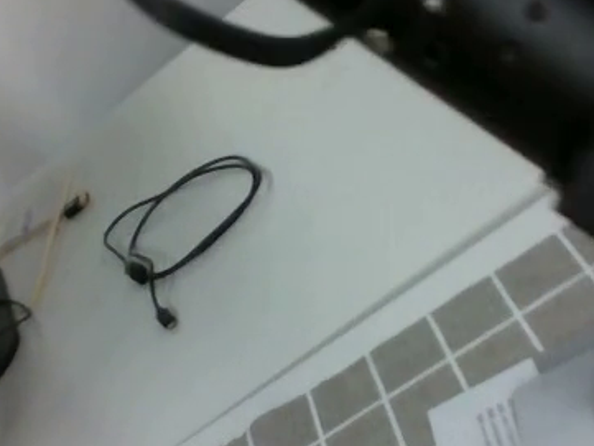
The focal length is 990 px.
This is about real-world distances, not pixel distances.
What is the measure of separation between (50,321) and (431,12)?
662 millimetres

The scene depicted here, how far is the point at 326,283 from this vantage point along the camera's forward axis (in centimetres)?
61.2

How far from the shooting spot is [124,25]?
3.759 feet

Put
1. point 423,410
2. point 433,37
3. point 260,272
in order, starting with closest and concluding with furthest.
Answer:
point 433,37 → point 423,410 → point 260,272

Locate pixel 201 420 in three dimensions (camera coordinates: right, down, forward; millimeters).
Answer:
(-57, 117, 585)

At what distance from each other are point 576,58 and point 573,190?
0.087 feet

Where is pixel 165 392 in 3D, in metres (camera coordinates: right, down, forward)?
(-0.085, 0.109, 0.633)

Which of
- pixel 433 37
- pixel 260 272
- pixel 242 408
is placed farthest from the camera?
pixel 260 272

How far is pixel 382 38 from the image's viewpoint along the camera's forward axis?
0.731ft

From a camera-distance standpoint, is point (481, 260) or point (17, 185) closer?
point (481, 260)

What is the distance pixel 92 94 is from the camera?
46.44 inches

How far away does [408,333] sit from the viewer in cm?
52.6

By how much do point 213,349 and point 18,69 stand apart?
24.76 inches

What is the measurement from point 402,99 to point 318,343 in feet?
0.771

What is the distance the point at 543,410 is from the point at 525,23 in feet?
0.827

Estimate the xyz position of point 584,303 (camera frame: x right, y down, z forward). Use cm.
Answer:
(13.5, 3.8, 47.0)

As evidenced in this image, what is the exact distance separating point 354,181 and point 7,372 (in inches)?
13.41

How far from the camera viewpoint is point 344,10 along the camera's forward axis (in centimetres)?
22.6

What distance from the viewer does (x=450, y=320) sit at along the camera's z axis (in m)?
0.516

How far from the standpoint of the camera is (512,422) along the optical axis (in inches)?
16.96

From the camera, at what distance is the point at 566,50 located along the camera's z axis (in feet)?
0.678

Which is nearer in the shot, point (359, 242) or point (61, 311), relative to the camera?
point (359, 242)

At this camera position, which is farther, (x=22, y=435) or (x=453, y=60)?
(x=22, y=435)
